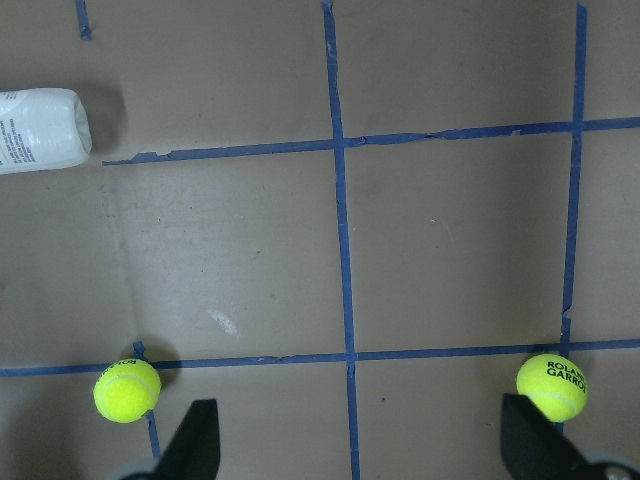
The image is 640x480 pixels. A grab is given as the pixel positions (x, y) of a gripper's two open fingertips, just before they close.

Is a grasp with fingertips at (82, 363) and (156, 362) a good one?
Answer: No

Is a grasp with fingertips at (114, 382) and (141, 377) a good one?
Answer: No

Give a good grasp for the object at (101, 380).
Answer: [[97, 364], [161, 412]]

